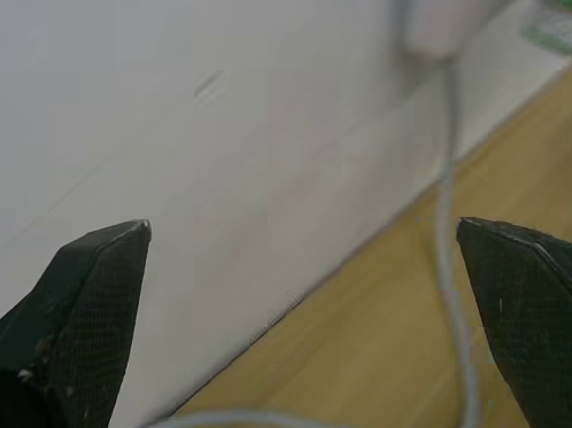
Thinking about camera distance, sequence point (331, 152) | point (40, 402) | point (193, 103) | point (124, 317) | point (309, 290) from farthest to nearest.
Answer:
1. point (309, 290)
2. point (331, 152)
3. point (193, 103)
4. point (124, 317)
5. point (40, 402)

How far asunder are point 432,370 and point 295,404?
0.299 feet

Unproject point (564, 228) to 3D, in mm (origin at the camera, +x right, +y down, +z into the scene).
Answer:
(225, 12, 376)

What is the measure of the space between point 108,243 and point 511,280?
2.87 inches

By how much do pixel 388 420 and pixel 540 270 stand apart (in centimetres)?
23.4

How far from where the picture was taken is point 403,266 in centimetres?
34.9

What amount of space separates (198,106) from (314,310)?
20.5cm

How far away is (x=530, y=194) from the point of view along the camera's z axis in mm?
403

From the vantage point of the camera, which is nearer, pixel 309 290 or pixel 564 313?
pixel 564 313

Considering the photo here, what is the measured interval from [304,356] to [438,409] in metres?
0.087

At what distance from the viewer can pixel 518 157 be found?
43.4 centimetres

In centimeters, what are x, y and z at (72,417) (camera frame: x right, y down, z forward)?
(-3.1, 2.9, 6.4)

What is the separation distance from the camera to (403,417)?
0.922ft

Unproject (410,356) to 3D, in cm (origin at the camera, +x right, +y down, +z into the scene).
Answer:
(8.1, 9.4, 30.6)

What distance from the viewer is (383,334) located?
0.317 m

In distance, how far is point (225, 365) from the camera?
0.304 metres

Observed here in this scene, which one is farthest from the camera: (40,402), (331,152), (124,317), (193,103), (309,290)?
(309,290)

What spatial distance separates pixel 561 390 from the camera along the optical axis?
0.072 meters

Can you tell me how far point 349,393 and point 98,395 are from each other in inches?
9.65

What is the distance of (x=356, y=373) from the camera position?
299mm

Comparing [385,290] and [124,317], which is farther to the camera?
[385,290]

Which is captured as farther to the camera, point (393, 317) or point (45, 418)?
point (393, 317)

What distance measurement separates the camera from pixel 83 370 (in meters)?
0.067
